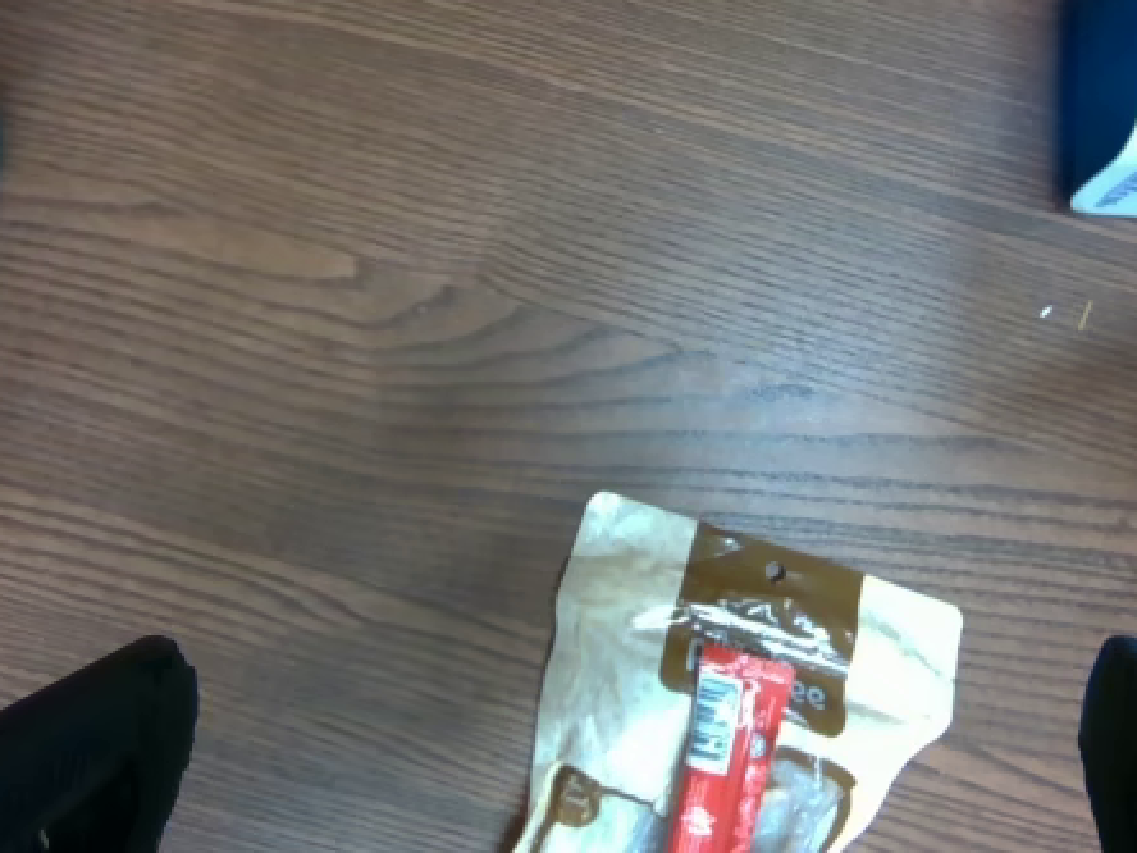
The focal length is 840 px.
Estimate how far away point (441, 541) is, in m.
0.33
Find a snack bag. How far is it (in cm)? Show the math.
Pixel: (692, 605)
Opposite edges: (545, 669), (939, 735)
Apparent size = √((939 - 545)² + (735 - 669)²) = 399 px
Actual size ≈ 15.3 cm
Distance from the camera = focal length · actual size / apparent size = 840 · 15.3 / 399 = 32.2 cm
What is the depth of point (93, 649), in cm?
32.5
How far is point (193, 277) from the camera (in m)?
0.33
